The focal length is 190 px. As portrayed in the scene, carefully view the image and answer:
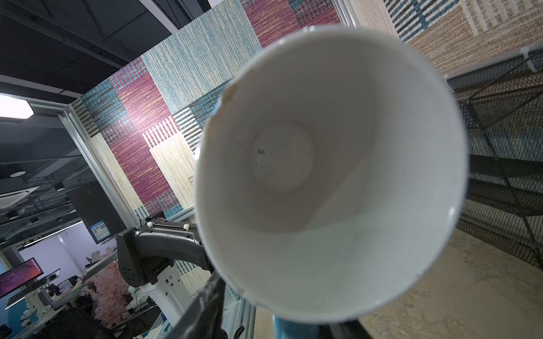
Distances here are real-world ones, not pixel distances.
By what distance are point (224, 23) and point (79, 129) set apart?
2.080 ft

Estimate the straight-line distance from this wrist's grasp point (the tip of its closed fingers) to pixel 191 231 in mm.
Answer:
314

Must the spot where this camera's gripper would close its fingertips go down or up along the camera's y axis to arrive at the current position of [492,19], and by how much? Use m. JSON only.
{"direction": "up", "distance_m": 0.290}

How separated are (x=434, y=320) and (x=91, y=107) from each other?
1143 mm

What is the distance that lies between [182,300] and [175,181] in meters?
0.415

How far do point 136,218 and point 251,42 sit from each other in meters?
0.758

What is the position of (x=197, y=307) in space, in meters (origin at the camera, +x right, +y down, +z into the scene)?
(-0.024, 0.046, 0.066)

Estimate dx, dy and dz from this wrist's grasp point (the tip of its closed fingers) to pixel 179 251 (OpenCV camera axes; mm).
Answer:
(-162, 95, 254)

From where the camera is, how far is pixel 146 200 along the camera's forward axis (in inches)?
29.24

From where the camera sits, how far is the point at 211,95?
68.5cm

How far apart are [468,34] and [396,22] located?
180 mm

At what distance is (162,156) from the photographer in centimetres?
71.9

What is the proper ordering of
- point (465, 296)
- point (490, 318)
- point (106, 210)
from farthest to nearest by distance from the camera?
point (106, 210) → point (465, 296) → point (490, 318)

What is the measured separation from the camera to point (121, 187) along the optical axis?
73.7 centimetres

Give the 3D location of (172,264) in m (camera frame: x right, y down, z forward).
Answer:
(-0.220, 0.209, 0.438)

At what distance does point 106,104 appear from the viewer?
69.3 cm

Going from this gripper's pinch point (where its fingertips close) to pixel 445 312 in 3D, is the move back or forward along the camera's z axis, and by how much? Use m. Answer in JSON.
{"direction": "forward", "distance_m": 0.298}

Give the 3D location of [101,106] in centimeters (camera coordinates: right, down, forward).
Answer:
(-60.6, -20.7, 69.4)

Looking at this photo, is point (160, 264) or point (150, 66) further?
point (150, 66)

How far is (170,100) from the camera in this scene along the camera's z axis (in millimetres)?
689

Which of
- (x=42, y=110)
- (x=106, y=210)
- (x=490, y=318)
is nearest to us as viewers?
(x=490, y=318)

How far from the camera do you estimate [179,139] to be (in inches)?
27.93

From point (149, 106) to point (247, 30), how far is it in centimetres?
43.1

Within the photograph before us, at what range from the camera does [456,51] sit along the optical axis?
397 millimetres

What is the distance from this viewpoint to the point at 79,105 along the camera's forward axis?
2.278 ft

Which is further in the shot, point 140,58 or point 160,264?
point 140,58
